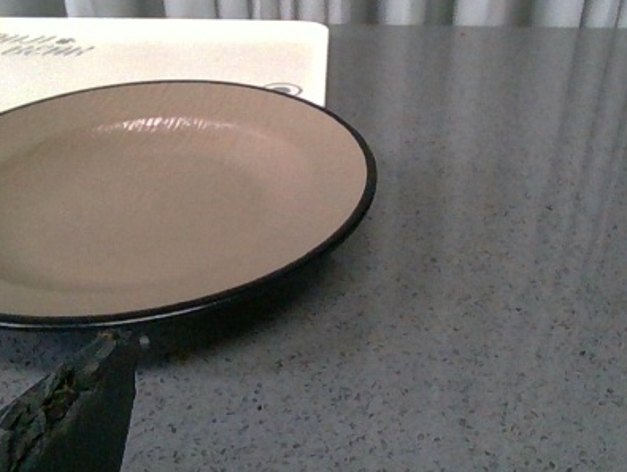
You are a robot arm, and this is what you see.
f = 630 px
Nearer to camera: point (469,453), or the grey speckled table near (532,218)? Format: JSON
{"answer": "point (469,453)"}
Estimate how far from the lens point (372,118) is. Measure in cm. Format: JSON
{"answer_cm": 48}
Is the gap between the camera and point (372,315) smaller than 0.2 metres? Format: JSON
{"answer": false}
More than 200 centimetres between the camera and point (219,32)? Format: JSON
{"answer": false}
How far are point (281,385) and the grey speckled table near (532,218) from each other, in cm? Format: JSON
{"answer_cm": 19}
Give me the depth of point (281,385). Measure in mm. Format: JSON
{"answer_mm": 248}
